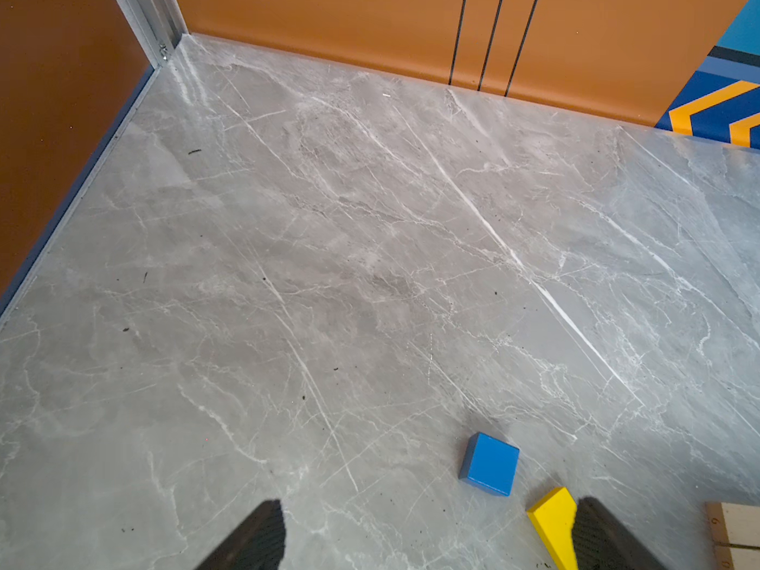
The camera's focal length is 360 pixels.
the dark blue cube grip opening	0.035 meters
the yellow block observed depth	0.244 meters
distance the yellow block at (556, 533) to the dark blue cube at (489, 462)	0.064 meters
